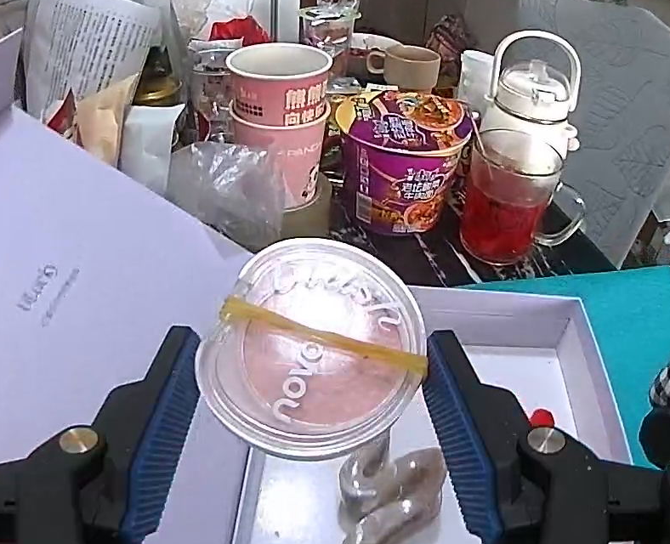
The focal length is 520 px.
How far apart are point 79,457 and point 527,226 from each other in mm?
446

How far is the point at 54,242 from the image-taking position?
249 millimetres

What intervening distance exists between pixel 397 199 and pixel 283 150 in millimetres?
125

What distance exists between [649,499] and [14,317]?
24.6 cm

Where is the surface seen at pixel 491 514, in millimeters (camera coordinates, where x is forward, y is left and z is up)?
(72, -24, -38)

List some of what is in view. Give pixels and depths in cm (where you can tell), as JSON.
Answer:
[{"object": "teal cloth", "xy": [632, 299], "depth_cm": 42.9}, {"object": "round clear compact", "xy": [313, 359]}, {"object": "white box", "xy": [591, 394], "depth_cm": 32.2}]

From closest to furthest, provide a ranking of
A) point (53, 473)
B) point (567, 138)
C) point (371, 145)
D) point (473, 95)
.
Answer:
point (53, 473) → point (371, 145) → point (567, 138) → point (473, 95)

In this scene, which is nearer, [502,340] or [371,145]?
[502,340]

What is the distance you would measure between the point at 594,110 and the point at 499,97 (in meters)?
0.351

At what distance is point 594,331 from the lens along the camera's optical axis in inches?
16.01

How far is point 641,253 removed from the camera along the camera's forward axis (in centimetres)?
152.1

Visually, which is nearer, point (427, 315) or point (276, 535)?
point (276, 535)

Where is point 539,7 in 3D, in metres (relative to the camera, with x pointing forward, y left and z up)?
(0.798, -0.377, 0.461)

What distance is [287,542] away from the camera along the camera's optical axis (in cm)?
27.2

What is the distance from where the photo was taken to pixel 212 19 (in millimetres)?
574

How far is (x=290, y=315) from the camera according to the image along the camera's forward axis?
0.396 ft

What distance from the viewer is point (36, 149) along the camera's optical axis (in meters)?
0.273

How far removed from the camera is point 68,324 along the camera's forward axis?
23.0cm
